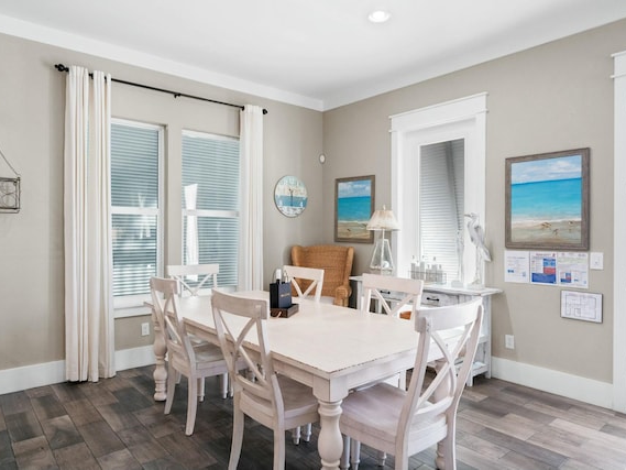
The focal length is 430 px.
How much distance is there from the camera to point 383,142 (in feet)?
15.1

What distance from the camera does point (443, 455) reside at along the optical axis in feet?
6.78

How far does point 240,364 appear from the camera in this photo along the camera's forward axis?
2720 mm

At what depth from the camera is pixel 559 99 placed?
331 centimetres

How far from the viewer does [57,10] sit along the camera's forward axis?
310cm

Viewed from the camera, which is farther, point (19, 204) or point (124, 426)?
point (19, 204)

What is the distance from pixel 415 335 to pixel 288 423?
0.75 m

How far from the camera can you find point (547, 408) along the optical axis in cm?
304

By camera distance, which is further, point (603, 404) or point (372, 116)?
point (372, 116)

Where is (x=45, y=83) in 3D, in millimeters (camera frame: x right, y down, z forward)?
(-2133, -1211, 3369)

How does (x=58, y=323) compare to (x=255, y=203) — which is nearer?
(x=58, y=323)

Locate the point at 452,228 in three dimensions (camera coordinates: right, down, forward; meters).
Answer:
(1.33, -0.06, 4.11)

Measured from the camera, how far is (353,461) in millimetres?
2229

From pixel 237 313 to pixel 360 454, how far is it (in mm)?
1149

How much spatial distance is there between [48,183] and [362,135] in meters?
3.11

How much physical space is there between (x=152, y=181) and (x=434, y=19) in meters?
2.81

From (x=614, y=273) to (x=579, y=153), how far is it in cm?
89

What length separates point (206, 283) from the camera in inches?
174

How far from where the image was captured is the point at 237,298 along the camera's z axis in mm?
1865

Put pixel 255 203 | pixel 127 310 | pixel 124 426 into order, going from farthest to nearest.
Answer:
pixel 255 203
pixel 127 310
pixel 124 426

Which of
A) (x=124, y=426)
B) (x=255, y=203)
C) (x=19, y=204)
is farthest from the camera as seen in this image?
(x=255, y=203)

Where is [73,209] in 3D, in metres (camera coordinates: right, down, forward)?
(-1.92, -0.20, 3.38)

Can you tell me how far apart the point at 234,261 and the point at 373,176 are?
69.8 inches
